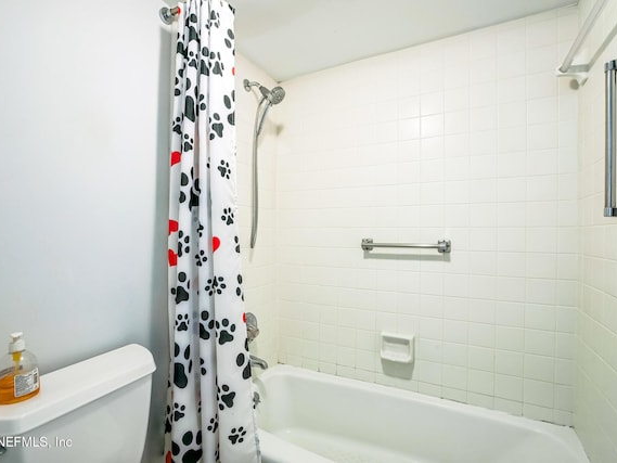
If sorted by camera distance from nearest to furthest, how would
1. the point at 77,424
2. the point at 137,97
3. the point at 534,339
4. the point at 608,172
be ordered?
the point at 77,424
the point at 608,172
the point at 137,97
the point at 534,339

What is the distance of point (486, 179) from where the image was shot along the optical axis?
1420 millimetres

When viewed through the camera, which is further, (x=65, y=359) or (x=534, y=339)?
(x=534, y=339)

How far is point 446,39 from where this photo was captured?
1.50 metres

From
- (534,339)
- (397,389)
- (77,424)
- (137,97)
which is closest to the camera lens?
(77,424)

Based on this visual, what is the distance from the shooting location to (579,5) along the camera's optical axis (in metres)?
1.26

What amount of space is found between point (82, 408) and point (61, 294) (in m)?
0.34

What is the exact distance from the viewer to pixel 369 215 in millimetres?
1667

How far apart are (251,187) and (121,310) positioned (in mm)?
921

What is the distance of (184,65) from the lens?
1.11 meters

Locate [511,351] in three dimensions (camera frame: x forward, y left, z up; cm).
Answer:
(139, -93, -55)

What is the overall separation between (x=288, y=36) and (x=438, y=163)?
0.98m

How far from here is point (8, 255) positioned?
77cm

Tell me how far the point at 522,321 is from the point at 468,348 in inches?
10.4

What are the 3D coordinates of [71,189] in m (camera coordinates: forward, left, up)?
(0.89, 0.74, 0.13)

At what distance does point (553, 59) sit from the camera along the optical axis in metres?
1.32

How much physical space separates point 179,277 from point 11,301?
437 millimetres

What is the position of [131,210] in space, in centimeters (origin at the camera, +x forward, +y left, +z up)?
(106, 65, 8)

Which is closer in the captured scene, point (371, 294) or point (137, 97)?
point (137, 97)

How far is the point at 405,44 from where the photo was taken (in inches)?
61.3

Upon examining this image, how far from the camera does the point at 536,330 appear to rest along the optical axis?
135cm

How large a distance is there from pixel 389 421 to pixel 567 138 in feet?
5.16

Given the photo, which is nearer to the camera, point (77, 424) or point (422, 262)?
point (77, 424)
